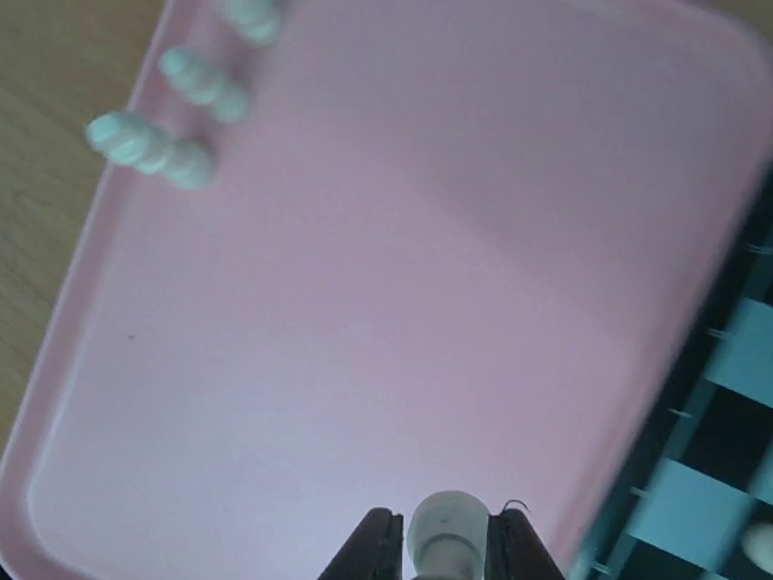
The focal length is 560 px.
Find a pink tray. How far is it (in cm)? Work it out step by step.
Location: (433, 282)
Edge pixels: (94, 209), (643, 412)
Apparent size = √((643 - 94)² + (412 - 209)²) = 585 px
Real size ≈ 22.6 cm
Depth = focal length × real size / apparent size = 560 × 22.6 / 585 = 21.6 cm
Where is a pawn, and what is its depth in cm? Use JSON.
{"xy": [130, 142], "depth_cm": 17.2}
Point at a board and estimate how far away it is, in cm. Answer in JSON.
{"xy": [745, 414], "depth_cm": 19.8}
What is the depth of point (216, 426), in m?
0.229
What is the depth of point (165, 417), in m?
0.230
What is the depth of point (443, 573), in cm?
9.5
